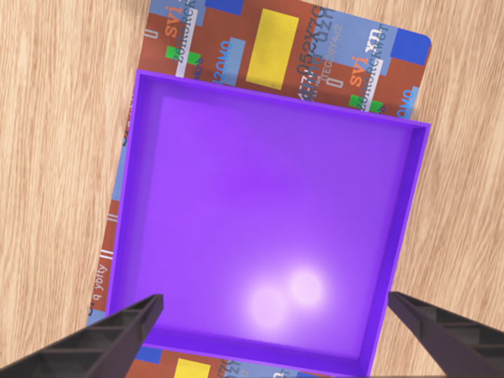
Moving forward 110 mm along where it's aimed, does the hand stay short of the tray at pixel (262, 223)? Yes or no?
yes
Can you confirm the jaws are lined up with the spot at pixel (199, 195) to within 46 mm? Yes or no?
no
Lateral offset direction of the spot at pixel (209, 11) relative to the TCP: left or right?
left
